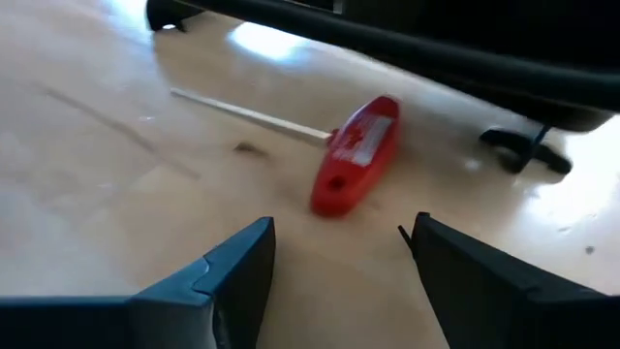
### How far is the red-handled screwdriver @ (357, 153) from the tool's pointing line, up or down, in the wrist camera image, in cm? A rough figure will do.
2cm up

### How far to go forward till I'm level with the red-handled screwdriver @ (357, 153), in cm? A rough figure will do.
3cm

